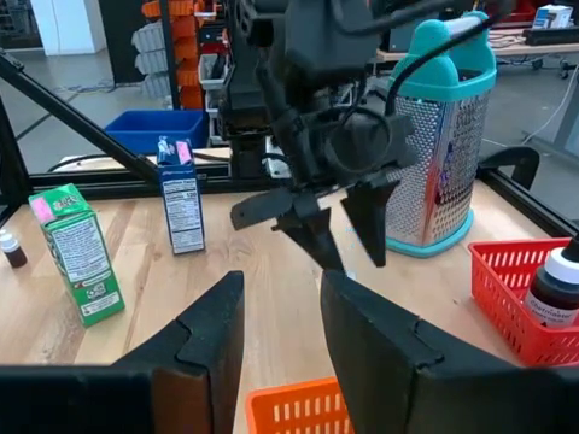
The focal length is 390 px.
The black dropper bottle at <562, 283> lies ahead of the gripper tips, along the gripper axis, by 6.2 in.
From the fingertips, the distance to the orange tray at <296, 404> comes to 7.1 in.
To aim the arm at the black dropper bottle at <562, 283>, jog it 8.9 in right and 3.6 in down.
